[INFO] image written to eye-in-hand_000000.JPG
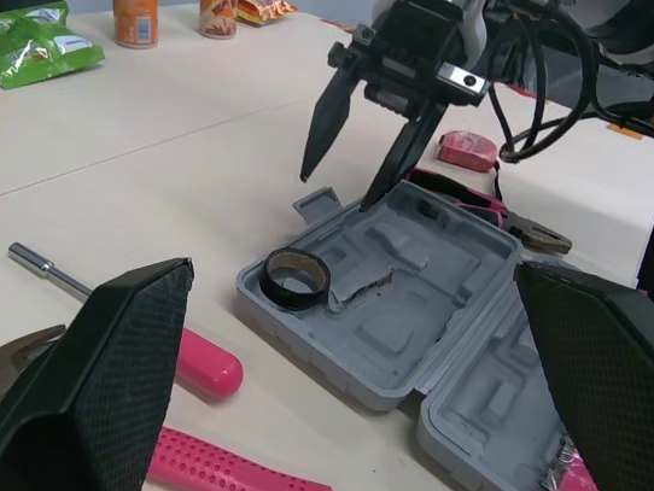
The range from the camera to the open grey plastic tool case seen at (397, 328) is 290 mm.
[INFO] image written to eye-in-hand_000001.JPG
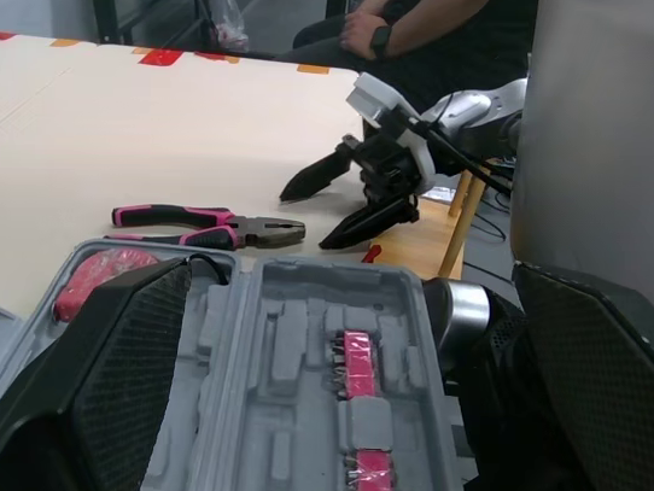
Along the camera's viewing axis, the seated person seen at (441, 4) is 847 mm out.
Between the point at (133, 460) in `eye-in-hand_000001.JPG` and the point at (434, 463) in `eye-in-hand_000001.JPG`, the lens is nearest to the point at (133, 460) in `eye-in-hand_000001.JPG`.
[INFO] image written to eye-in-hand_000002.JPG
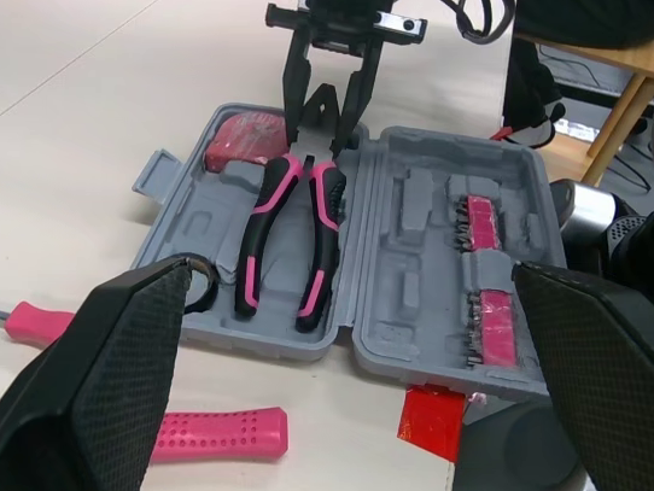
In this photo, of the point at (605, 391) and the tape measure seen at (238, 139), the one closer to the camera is the point at (605, 391).
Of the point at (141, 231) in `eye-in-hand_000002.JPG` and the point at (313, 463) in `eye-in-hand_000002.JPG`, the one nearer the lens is the point at (313, 463) in `eye-in-hand_000002.JPG`.
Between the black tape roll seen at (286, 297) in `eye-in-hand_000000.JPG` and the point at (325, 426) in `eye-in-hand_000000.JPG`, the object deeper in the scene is the black tape roll seen at (286, 297) in `eye-in-hand_000000.JPG`.
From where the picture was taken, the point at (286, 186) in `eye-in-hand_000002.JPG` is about 298 mm away.
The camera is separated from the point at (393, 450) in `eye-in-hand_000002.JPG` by 230 mm.
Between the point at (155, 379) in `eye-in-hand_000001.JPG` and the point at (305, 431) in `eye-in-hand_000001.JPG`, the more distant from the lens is the point at (305, 431) in `eye-in-hand_000001.JPG`.
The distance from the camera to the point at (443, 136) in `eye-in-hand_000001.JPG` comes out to 379 mm.
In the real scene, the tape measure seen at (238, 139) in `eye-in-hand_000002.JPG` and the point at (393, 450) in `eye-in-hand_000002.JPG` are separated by 225 mm, point to point.
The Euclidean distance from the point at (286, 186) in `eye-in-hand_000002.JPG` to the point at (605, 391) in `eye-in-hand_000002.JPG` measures 242 mm.
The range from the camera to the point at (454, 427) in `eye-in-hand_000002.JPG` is 239 mm.
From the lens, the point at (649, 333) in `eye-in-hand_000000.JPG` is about 67 mm away.
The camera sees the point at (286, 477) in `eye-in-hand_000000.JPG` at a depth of 207 mm.
